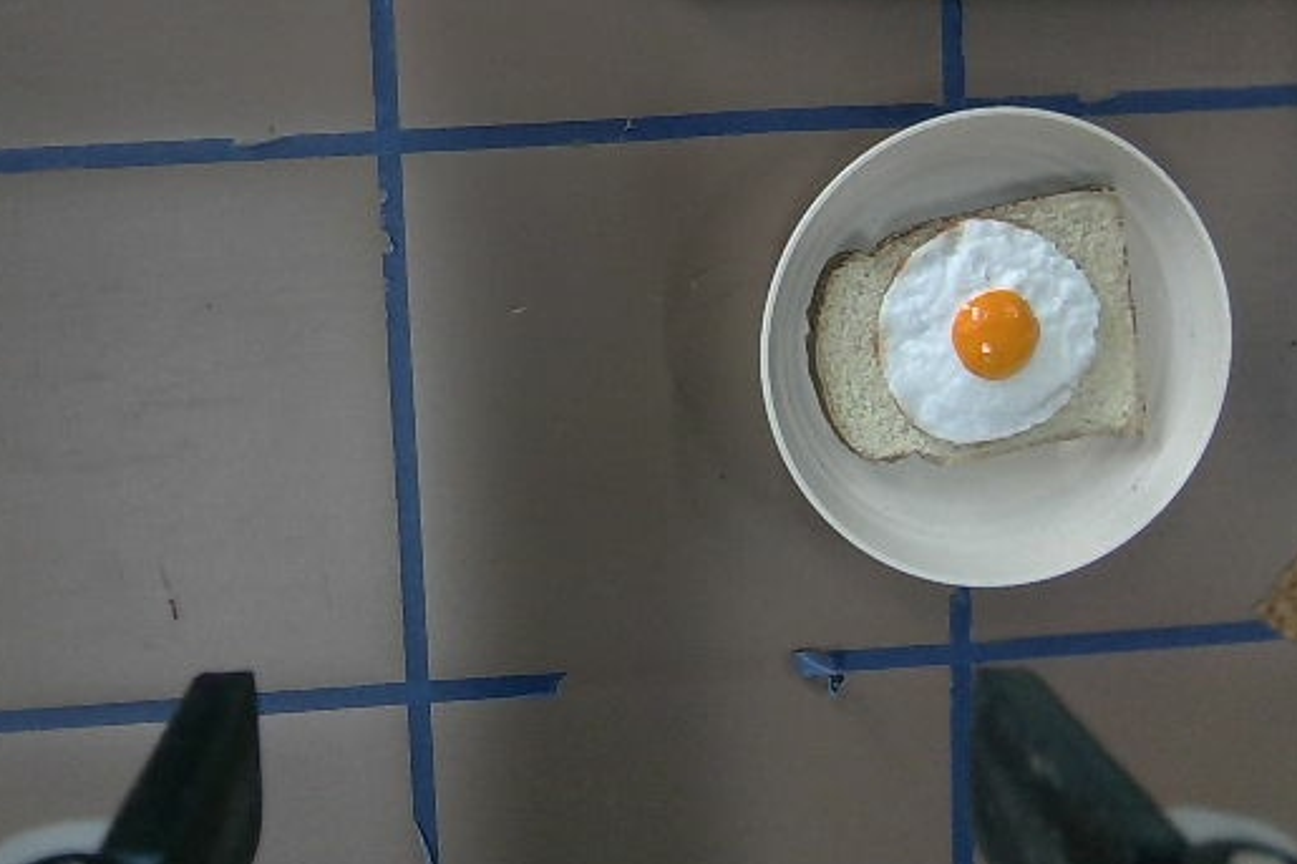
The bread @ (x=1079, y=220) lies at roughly 48.3 cm from the camera.
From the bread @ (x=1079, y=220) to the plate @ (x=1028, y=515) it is 12.8 cm.
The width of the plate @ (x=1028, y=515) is 19.8 cm.
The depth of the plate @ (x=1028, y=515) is 50.3 cm.
